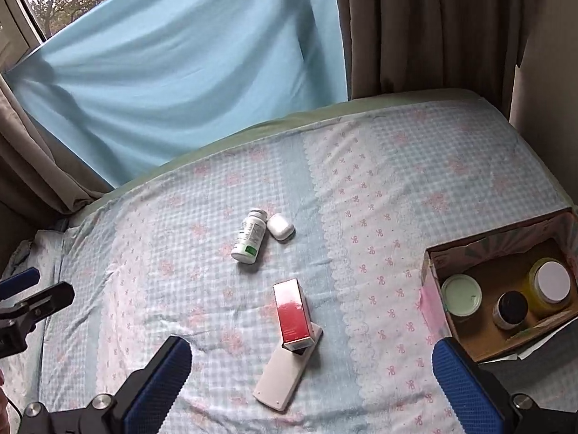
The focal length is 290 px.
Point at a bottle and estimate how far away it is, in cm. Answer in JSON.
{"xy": [251, 233], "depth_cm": 54.1}
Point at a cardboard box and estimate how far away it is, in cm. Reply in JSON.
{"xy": [499, 258], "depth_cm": 43.4}
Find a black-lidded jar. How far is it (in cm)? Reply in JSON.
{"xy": [510, 311], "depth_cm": 35.6}
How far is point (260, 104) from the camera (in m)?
0.930
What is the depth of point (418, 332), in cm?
42.7
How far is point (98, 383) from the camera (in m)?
0.494
